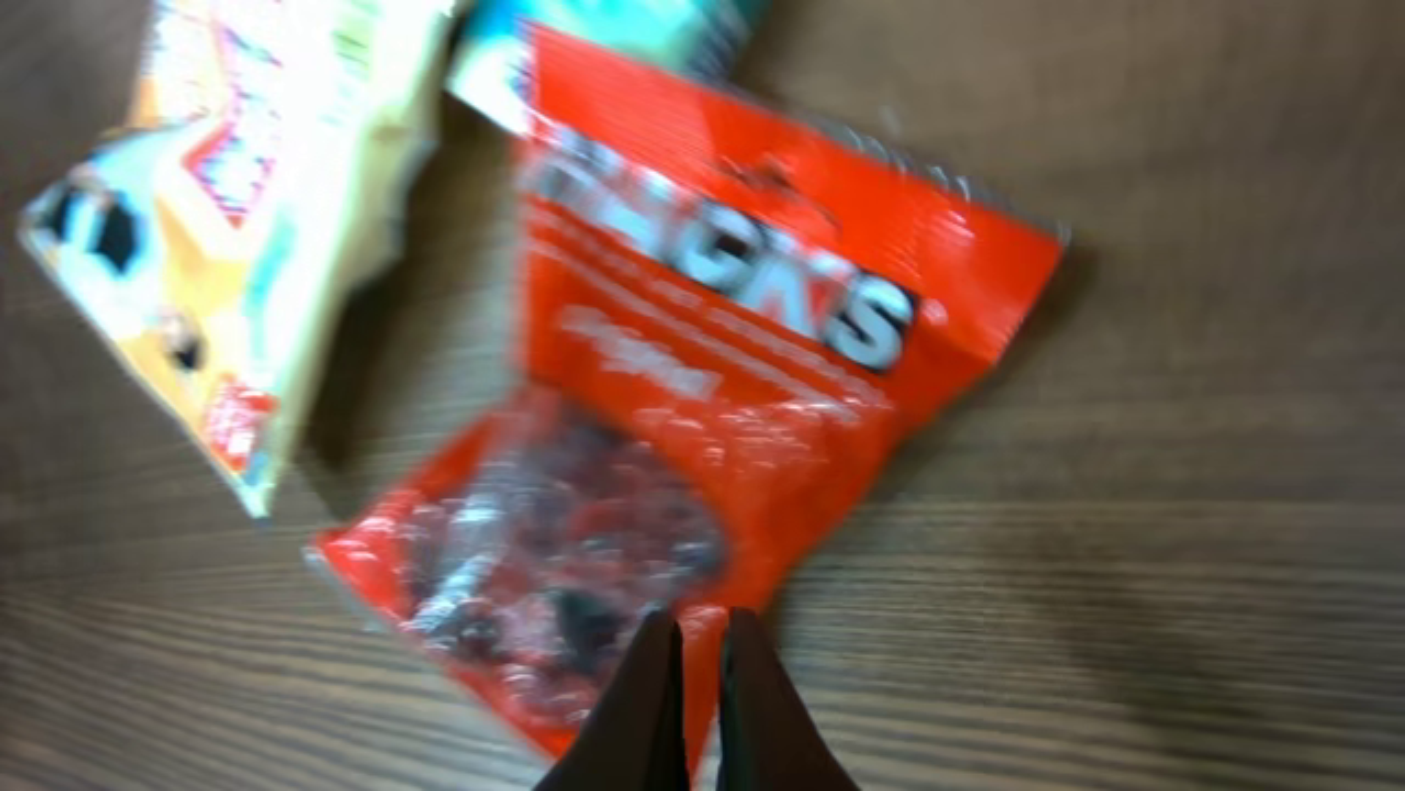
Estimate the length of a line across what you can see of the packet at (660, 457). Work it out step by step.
True span ≈ 14.2 cm
Edges: (536, 741), (806, 126)
Span in pixels = √((806 - 536)² + (741 - 126)²) = 672 px
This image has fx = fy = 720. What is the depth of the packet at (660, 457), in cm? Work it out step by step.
Distance = focal length · true span / span in pixels = 720 · 14.2 / 672 = 15.2 cm
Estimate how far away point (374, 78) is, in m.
0.167
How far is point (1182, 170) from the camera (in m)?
0.136
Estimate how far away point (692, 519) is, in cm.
14.0
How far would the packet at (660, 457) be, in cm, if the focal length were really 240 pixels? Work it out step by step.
Distance = focal length · true span / span in pixels = 240 · 14.2 / 672 = 5.1 cm
